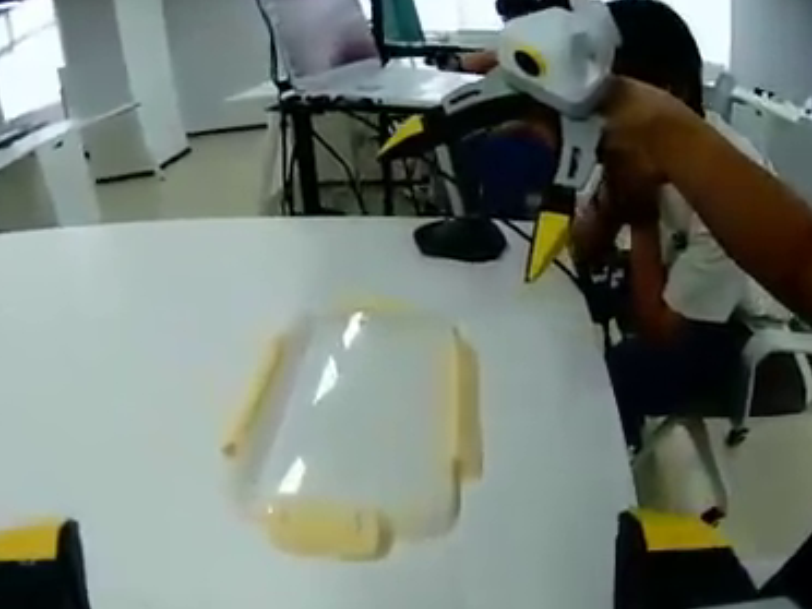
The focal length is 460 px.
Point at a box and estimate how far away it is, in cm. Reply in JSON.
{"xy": [356, 428], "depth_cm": 30.4}
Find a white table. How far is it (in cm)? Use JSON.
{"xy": [31, 380], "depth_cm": 37.6}
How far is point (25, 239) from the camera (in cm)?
72.8
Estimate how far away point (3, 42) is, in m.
3.861
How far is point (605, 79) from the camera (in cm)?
25.7
